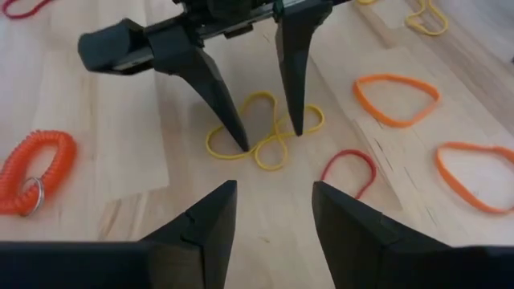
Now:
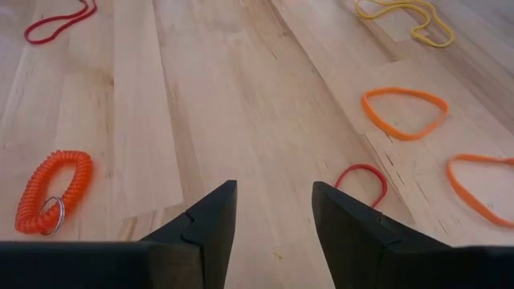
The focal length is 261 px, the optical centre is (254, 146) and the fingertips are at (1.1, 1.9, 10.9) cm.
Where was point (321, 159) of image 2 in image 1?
[311, 144]
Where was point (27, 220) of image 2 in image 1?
[4, 201]
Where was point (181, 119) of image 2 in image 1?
[169, 101]
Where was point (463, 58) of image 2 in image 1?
[455, 46]
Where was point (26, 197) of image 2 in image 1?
[3, 177]
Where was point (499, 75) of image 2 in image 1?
[491, 65]
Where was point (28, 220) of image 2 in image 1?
[5, 201]
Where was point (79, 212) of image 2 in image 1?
[59, 194]
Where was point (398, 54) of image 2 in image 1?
[392, 41]
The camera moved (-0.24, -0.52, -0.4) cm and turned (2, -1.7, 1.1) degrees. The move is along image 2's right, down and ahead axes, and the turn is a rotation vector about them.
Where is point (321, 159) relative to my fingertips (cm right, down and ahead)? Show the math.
Same point in image 1: (311, 144)
Lens distortion: small
With the camera's turn undone = (311, 144) rotated by (-2, 1.7, -1.1) degrees = (319, 152)
Shift in y = 152 - 159 = -7 px, too small to triangulate
Depth ≈ 19.0 cm
Right of the camera = (x - centre x) × depth / focal length = (321 - 254) × 19.0 / 261 = 4.9 cm
Down from the camera = (y - centre y) × depth / focal length = (159 - 146) × 19.0 / 261 = 0.9 cm
From the fingertips = (right, down, depth) - fingertips = (4.9, 0.9, 19.0) - (1.1, 1.9, 10.9) = (3.8, -1.0, 8.1) cm
Would closing now pinch that exact spot? no
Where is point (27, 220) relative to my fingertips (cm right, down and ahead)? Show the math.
Same point in image 1: (4, 201)
Lens distortion: small
With the camera's turn undone = (4, 201) rotated by (-2, 1.7, -1.1) degrees = (18, 214)
Shift in x = 18 - 27 = -9 px, too small to triangulate
Depth ≈ 16.3 cm
Right of the camera = (x - centre x) × depth / focal length = (27 - 254) × 16.3 / 261 = -14.2 cm
Down from the camera = (y - centre y) × depth / focal length = (220 - 146) × 16.3 / 261 = 4.6 cm
From the fingertips = (right, down, depth) - fingertips = (-14.2, 4.6, 16.3) - (1.1, 1.9, 10.9) = (-15.3, 2.7, 5.4) cm
Would closing now pinch that exact spot? no
